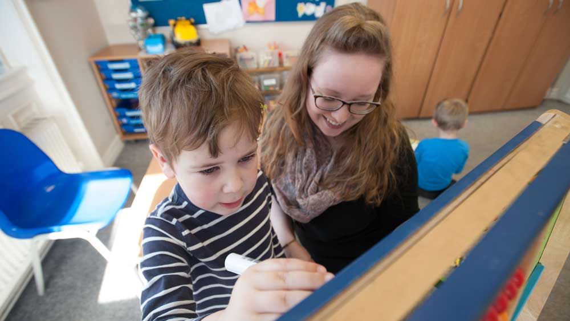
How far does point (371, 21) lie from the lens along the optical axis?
29.0 inches

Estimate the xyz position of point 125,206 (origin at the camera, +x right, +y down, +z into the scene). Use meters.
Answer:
(-1.15, 0.33, 1.97)

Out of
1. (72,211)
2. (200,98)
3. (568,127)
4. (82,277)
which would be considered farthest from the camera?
(82,277)

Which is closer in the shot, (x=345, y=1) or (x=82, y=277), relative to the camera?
(x=82, y=277)

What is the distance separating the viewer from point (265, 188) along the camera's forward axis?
81 cm

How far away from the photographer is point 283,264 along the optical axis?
0.91 feet

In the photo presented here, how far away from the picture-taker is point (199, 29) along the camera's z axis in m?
2.67

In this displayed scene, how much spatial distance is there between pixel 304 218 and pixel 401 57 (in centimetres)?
238

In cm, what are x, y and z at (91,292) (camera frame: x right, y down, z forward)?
(-106, 72, 150)

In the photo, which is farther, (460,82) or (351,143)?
(460,82)

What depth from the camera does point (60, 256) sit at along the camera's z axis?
167 centimetres

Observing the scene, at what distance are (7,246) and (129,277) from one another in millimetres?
579

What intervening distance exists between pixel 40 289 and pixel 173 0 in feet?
7.83

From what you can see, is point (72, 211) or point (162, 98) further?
point (72, 211)

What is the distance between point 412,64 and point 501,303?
116 inches

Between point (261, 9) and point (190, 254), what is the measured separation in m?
2.66

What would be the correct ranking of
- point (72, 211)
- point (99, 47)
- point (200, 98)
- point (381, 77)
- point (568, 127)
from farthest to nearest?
point (99, 47)
point (72, 211)
point (381, 77)
point (200, 98)
point (568, 127)

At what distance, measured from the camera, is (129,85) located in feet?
7.86

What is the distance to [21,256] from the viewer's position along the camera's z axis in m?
1.43

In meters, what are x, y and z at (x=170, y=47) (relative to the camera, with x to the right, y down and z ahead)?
(-1.03, -1.01, 2.45)

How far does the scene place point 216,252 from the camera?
641 millimetres

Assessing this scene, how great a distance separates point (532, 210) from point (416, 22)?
279cm

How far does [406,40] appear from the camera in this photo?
257cm
